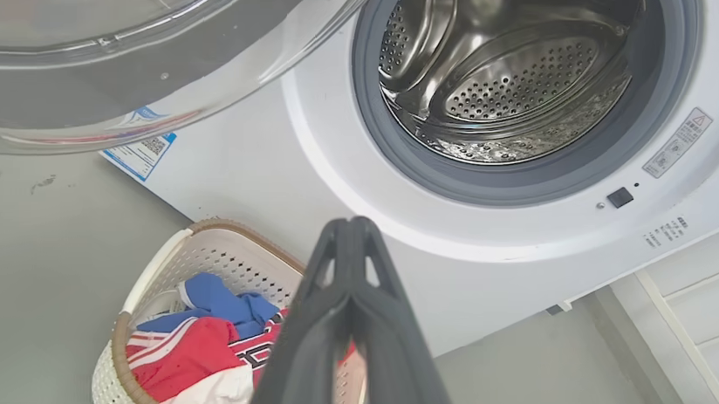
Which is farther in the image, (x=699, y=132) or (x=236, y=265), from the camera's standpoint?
(x=236, y=265)

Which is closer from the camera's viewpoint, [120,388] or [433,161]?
[120,388]

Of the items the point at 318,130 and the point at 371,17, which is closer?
the point at 371,17

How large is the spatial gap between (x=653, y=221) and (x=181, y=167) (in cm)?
59.8

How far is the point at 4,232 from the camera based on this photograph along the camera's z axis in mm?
493

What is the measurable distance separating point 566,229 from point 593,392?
1032 millimetres

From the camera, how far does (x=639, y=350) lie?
161.3 centimetres

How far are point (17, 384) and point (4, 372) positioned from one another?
17mm

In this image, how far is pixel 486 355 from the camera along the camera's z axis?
1013 mm

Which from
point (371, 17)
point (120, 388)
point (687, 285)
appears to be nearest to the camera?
point (120, 388)

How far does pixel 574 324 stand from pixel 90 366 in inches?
58.52

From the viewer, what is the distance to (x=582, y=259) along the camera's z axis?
543mm

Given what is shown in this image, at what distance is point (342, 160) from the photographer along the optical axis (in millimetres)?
546

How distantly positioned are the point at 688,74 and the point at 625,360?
5.135 feet

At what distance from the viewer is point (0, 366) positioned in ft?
1.39

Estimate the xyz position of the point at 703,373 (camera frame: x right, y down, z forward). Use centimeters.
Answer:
(119.3, 59.8, 142.1)

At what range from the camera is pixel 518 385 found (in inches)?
40.84

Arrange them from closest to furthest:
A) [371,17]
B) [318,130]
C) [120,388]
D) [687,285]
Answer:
1. [120,388]
2. [371,17]
3. [318,130]
4. [687,285]

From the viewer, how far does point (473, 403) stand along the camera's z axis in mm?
878

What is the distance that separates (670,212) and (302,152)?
17.32 inches

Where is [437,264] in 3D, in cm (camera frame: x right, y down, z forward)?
(10.8, 8.8, 59.6)

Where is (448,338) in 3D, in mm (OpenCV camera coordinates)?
(142, 221, 689)

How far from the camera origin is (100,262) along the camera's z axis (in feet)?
1.79
